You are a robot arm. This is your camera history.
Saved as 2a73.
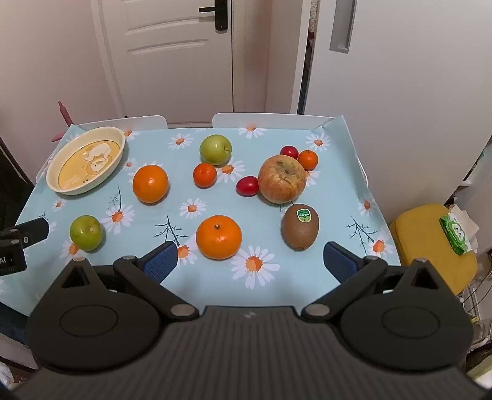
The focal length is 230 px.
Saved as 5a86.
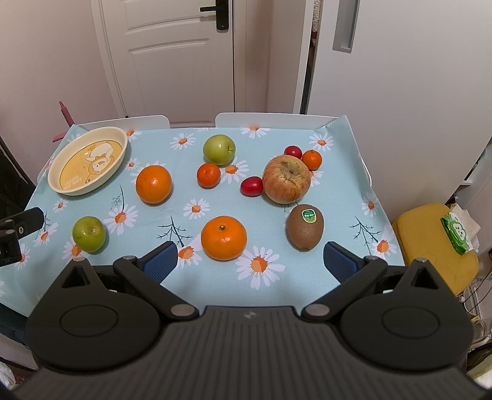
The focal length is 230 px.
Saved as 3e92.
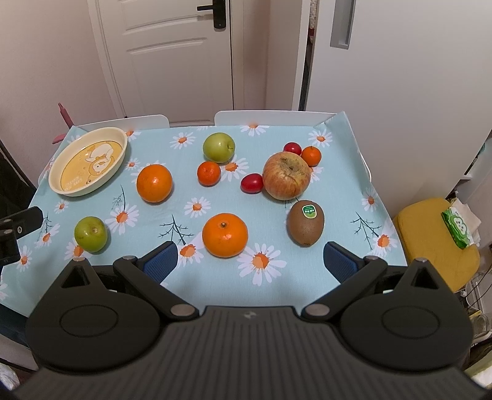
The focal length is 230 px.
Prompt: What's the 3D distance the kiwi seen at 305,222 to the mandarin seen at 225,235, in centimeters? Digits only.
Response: 10.3

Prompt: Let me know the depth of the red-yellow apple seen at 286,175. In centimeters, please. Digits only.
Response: 31.1

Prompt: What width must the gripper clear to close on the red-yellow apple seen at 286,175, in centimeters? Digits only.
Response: 7.0

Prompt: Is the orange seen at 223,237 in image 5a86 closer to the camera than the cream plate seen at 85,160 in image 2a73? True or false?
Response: true

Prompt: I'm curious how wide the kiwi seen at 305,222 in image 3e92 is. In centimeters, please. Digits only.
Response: 5.3

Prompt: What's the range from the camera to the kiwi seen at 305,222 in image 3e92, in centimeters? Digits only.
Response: 28.8

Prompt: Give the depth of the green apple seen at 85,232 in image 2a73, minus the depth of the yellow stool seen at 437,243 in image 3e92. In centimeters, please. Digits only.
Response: -36.8

